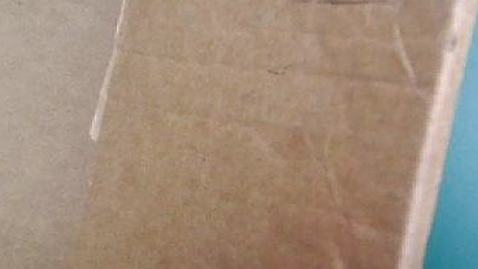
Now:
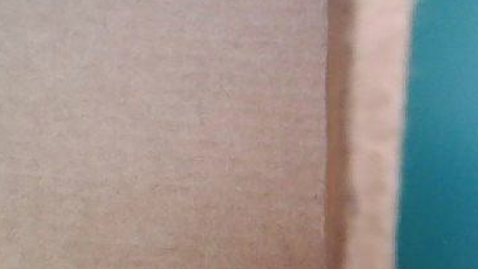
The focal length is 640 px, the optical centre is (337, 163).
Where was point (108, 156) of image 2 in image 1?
out of view
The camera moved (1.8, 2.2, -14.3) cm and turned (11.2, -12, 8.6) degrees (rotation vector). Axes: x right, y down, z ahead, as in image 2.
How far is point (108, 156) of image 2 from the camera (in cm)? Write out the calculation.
Match in image 1: out of view, so can't triangulate
Depth ≈ 15.6 cm
